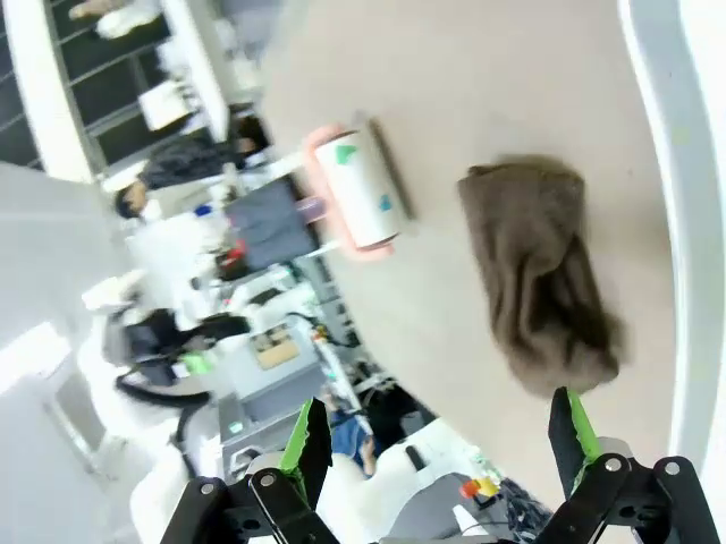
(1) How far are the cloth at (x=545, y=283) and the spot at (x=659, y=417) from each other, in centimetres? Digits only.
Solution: 11.6
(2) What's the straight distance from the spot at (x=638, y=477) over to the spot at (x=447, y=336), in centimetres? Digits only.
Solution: 38.9
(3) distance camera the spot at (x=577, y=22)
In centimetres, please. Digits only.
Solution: 13.8
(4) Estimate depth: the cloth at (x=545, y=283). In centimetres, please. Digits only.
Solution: 22.2
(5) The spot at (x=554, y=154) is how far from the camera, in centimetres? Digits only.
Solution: 19.8
